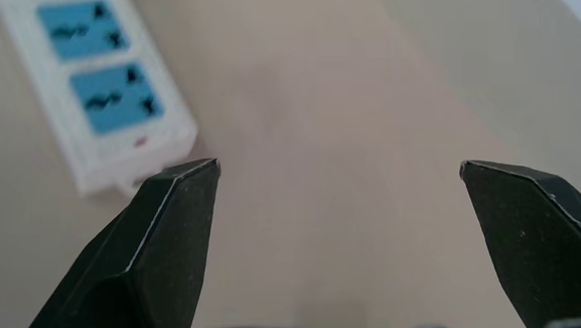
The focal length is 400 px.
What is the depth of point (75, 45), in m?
0.20
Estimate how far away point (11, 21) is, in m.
0.19
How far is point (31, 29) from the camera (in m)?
0.20
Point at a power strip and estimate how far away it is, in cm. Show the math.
Position in the image: (122, 123)
Edge pixels: (22, 59), (134, 9)
Size in the image = √((134 - 22)² + (59 - 9)²) = 123 px
Actual size ≈ 6.6 cm
Distance = focal length · actual size / size in the image = 400 · 6.6 / 123 = 21.5 cm
